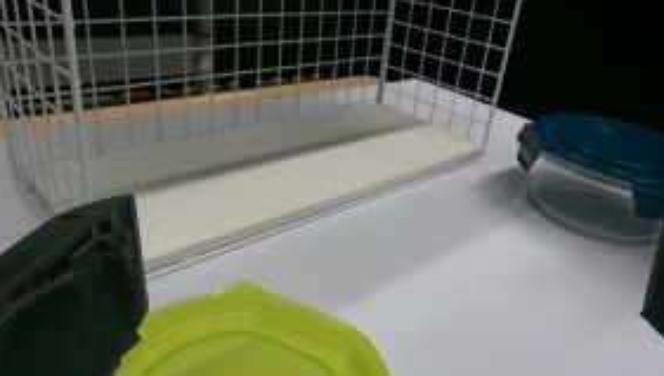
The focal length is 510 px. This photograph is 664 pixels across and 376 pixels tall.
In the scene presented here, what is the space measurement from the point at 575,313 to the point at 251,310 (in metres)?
0.226

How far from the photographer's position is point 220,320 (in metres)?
0.203

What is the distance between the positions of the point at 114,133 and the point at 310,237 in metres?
0.241

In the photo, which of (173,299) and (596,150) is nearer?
(173,299)

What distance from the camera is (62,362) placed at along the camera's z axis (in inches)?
2.70

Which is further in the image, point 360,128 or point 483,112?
point 483,112

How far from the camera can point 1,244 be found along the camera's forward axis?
32.8cm

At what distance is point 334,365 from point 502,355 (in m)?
0.139

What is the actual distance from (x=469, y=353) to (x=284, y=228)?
15.9cm

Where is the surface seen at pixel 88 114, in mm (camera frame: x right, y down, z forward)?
(-249, -75, 534)

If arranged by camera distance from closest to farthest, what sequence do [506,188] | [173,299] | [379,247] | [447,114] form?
[173,299], [379,247], [506,188], [447,114]

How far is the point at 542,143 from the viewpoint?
1.367 ft

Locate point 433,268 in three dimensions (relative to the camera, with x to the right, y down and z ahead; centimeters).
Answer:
(7.1, 5.6, 35.5)

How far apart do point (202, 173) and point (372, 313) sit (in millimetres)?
189

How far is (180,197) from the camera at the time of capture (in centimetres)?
37.7

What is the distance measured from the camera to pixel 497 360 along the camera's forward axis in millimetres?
282

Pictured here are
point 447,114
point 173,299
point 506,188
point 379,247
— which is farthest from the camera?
point 447,114

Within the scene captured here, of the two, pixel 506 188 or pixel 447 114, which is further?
pixel 447 114

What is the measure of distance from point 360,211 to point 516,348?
0.168 m

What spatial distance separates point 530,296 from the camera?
13.24 inches

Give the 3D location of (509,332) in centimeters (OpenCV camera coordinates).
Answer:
(10.7, 8.7, 30.3)

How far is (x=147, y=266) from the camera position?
310 mm

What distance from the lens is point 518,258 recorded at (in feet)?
1.235
